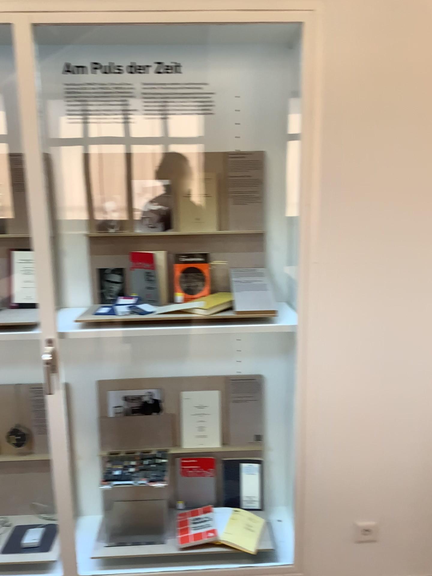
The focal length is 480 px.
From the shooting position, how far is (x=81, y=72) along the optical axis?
1.82 metres

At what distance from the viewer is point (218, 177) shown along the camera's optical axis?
1911 millimetres

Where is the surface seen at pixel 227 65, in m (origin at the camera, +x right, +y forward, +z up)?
(0.05, 1.85, 0.84)

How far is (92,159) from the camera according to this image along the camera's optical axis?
6.17ft

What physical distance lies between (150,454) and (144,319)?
2.34 ft

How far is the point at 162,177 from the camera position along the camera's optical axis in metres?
1.90

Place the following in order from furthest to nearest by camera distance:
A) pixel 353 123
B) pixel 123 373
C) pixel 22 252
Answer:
1. pixel 123 373
2. pixel 22 252
3. pixel 353 123

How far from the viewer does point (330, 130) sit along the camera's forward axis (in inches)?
61.0

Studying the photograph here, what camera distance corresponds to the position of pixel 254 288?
1.92 metres

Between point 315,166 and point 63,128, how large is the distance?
3.24 feet

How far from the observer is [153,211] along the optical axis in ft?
5.89

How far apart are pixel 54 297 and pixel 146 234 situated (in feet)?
1.55

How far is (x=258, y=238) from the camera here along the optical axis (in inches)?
77.8

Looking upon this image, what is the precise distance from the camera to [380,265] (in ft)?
5.40

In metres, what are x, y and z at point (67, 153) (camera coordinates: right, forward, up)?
(-0.58, 1.87, 0.50)

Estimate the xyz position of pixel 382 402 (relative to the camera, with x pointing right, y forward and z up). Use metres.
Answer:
(0.61, 1.75, -0.44)

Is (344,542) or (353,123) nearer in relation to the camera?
(353,123)

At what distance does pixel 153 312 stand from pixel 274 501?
106 centimetres

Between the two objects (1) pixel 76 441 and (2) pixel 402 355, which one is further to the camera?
(1) pixel 76 441

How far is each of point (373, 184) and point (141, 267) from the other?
91 cm

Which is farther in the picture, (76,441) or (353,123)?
(76,441)

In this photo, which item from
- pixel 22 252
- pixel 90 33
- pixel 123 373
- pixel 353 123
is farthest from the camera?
pixel 123 373

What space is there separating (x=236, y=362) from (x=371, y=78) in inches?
47.7
